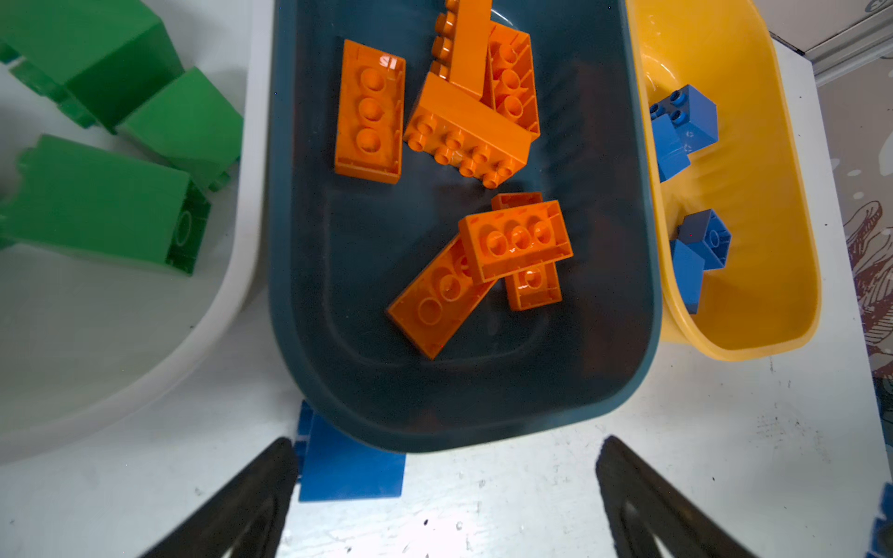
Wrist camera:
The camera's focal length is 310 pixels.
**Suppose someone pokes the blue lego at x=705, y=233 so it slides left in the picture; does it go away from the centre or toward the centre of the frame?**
toward the centre

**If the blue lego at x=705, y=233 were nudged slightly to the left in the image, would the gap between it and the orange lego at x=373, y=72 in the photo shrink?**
yes

